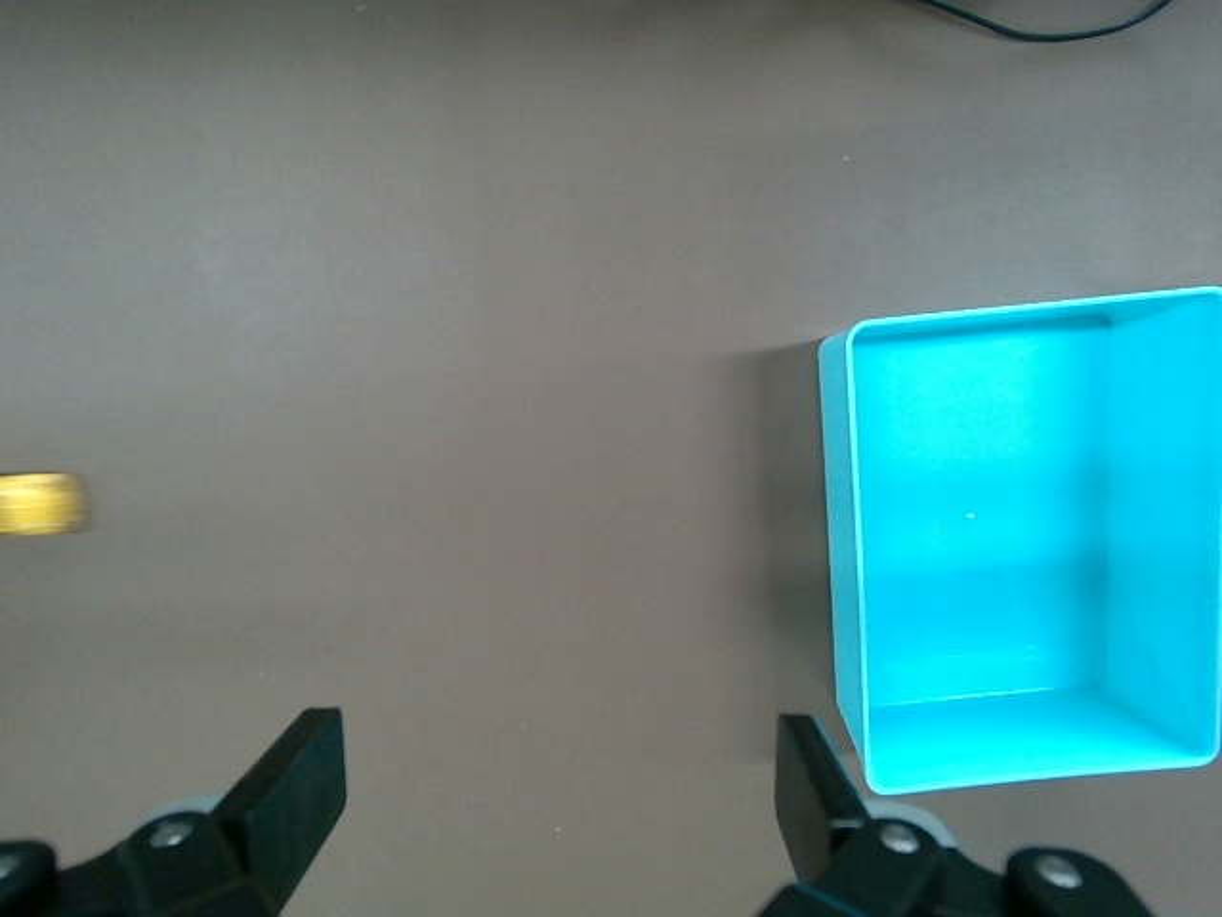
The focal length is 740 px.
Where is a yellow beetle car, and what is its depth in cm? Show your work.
Position in the image: (39, 503)
Opposite edges: (43, 472), (43, 533)
Size in pixels = 533 - 472 = 61 px
Real size ≈ 4.7 cm
Distance from the camera = focal length × real size / size in pixels = 740 × 4.7 / 61 = 57.0 cm
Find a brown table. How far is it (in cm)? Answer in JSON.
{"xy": [421, 289], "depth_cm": 55.2}
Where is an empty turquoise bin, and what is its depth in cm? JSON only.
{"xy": [1146, 499], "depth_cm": 53.5}
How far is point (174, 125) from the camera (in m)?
0.536
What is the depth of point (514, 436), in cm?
56.7
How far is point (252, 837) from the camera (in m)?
0.114
